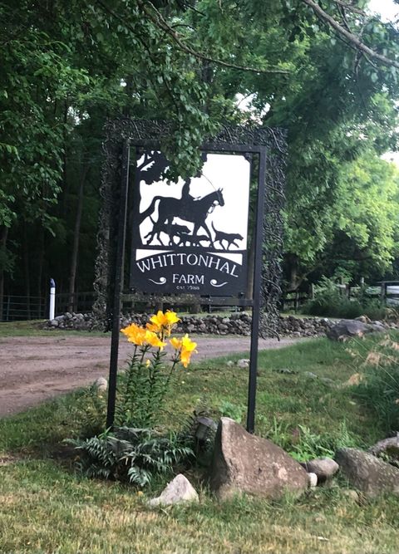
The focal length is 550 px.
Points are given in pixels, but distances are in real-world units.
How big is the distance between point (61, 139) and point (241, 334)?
820 cm

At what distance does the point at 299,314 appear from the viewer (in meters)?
24.7

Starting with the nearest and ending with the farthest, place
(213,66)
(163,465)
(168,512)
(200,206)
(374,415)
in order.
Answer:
(168,512) < (163,465) < (200,206) < (374,415) < (213,66)

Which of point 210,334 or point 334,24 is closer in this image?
point 334,24

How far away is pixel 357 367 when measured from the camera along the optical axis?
7.61 meters

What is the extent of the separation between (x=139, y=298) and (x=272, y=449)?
157 centimetres

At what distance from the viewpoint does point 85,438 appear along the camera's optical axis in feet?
14.4

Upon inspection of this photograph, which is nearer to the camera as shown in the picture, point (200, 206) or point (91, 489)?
point (91, 489)

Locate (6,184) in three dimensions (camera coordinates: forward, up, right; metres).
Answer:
(8.53, 1.42, -2.98)

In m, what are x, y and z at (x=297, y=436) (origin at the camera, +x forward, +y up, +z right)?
(4.85, -1.40, 0.86)

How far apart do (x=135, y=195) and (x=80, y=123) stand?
1806 centimetres

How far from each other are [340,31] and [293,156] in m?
8.12

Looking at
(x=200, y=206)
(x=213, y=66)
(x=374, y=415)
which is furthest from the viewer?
(x=213, y=66)

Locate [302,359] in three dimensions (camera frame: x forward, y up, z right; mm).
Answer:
(9289, -1381, 1737)

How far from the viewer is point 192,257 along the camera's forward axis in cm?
460

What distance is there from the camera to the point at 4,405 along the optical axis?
19.1 ft

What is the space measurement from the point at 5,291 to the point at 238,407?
2874cm

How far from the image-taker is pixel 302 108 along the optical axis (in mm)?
11773

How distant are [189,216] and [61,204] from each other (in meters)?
23.4

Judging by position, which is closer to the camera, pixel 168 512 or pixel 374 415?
pixel 168 512

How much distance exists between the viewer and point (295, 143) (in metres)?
12.0

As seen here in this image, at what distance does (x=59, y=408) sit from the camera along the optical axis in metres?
5.35

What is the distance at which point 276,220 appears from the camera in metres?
4.85
